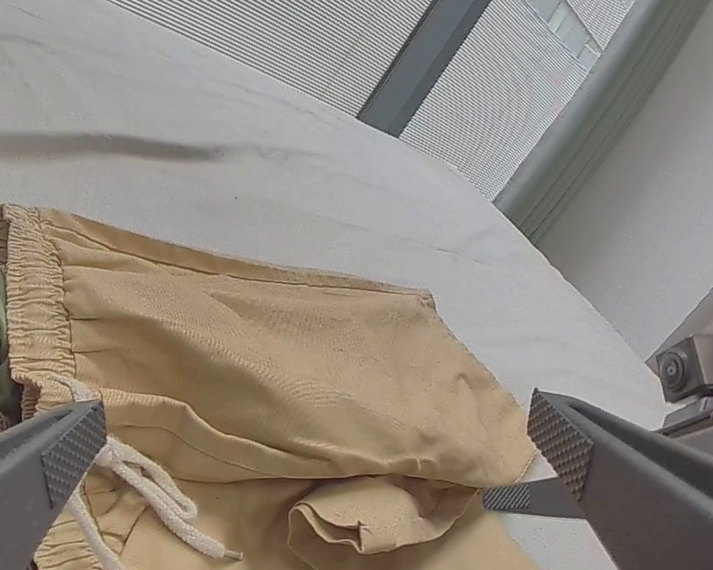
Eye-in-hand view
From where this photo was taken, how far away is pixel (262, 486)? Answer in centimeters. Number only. 23.5
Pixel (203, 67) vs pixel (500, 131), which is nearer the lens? pixel (203, 67)
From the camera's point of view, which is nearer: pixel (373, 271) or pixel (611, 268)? pixel (373, 271)
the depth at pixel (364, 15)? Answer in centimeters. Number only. 126.3
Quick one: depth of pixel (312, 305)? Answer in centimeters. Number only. 38.7
